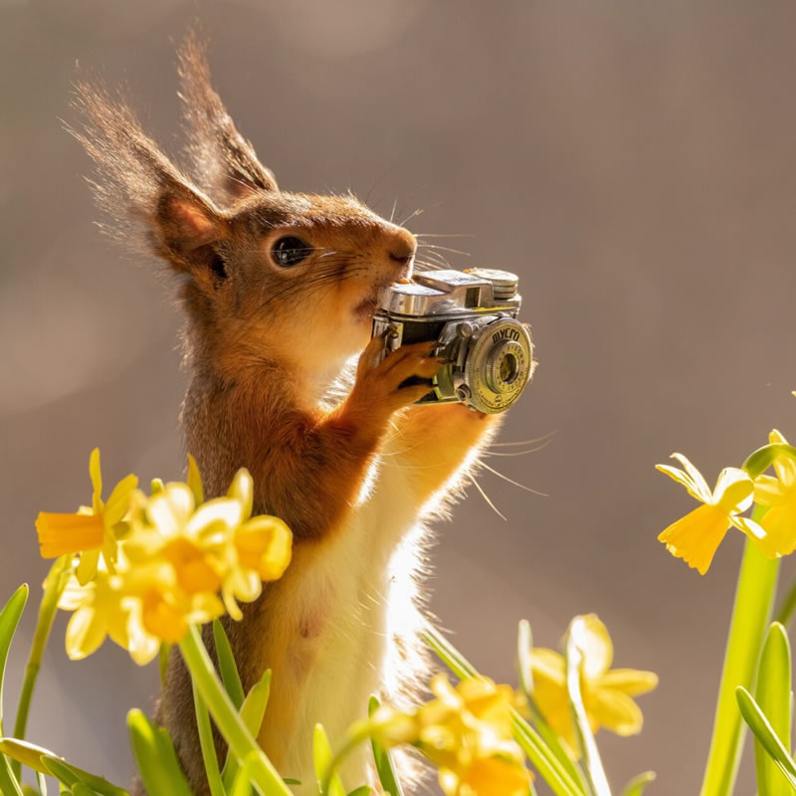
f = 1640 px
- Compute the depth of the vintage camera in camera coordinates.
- approx. 391 mm
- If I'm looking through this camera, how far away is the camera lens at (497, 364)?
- approx. 384 mm
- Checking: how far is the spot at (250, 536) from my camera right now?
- approx. 272 mm
